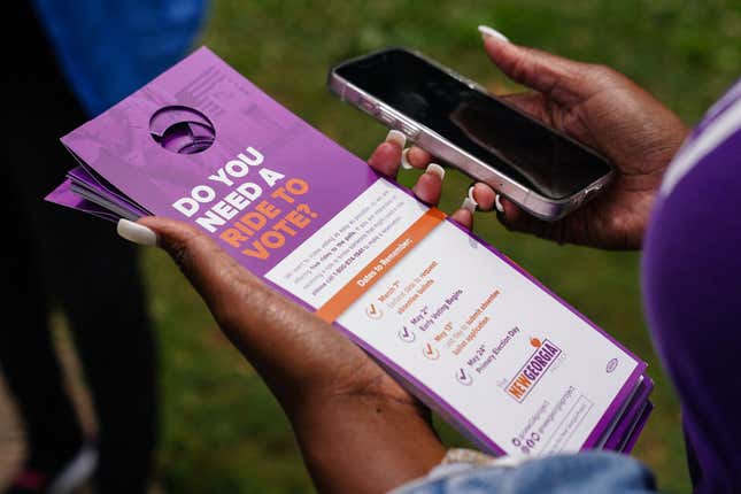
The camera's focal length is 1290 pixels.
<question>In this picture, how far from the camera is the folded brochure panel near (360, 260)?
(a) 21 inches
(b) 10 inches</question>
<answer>(a) 21 inches</answer>
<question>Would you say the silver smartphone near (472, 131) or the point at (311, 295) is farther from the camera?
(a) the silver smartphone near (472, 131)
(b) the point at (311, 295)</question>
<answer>(a) the silver smartphone near (472, 131)</answer>
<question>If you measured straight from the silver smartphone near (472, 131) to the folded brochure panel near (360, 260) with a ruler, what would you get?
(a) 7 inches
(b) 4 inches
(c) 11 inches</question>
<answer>(b) 4 inches</answer>
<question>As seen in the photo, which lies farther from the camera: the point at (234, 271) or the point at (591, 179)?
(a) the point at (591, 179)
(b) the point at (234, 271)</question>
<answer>(a) the point at (591, 179)</answer>
